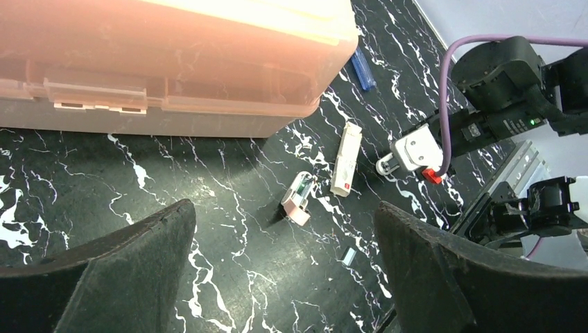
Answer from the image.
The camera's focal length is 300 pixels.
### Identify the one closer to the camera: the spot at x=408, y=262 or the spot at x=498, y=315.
spot at x=498, y=315

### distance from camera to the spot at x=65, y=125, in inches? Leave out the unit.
12

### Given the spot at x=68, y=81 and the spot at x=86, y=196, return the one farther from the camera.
spot at x=86, y=196

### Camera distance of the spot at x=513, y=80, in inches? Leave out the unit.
12

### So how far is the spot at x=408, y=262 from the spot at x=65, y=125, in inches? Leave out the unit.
14

